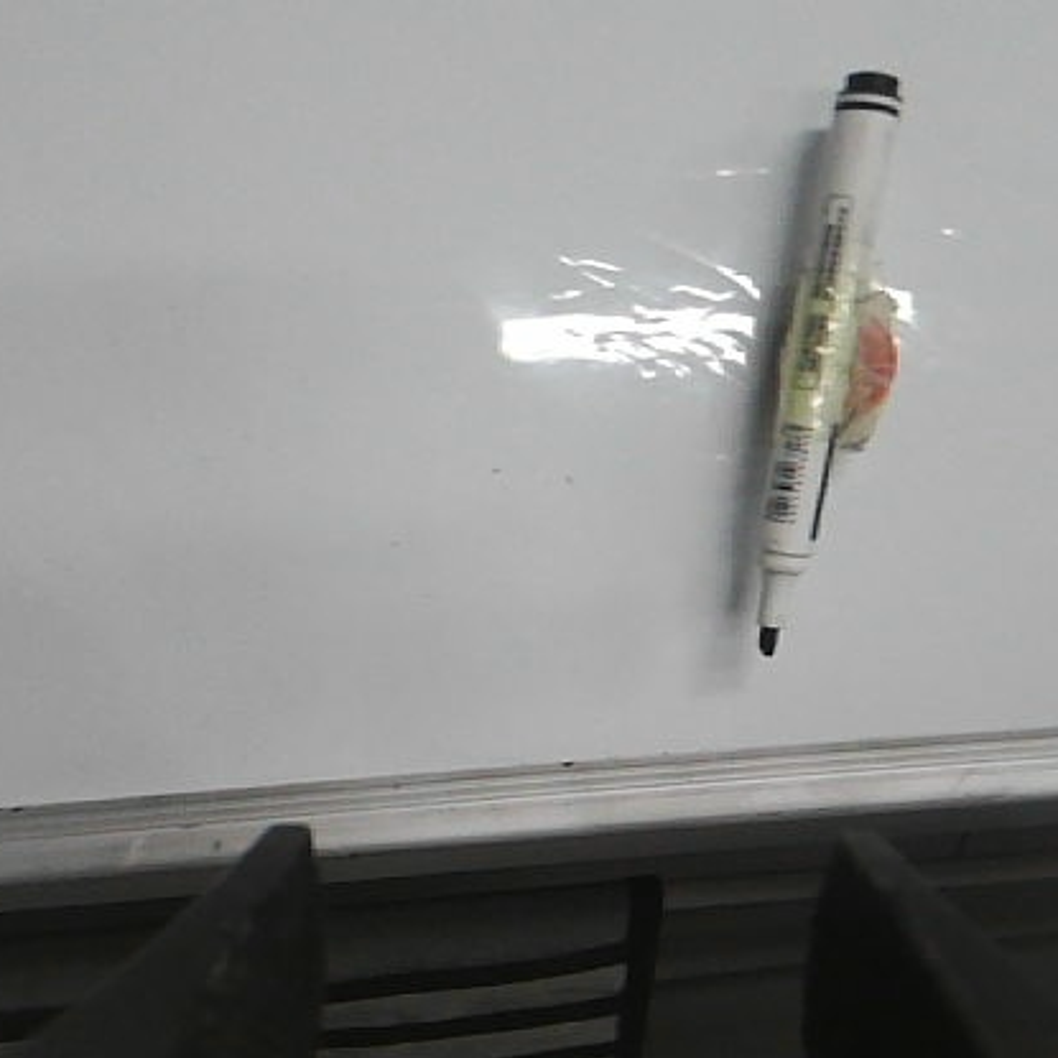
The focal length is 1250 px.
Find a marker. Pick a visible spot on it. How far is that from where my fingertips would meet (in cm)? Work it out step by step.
Where the fingertips would meet: pixel (570, 918), depth: about 11.6 cm
Marker: pixel (819, 432), depth: about 29.1 cm
Forward = object depth - fingertip depth = 29.1 - 11.6 = 17.5 cm
Right of the fingertips: about 5.7 cm
Down from the fingertips: about -6.3 cm
Straight-line distance = sqrt(forward^2 + right^2 + down^2) = sqrt(17.5^2 + 5.7^2 + (-6.3)^2) = 19.5 cm
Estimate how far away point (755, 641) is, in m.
0.327
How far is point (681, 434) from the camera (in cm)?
31.3
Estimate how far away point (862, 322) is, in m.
0.294
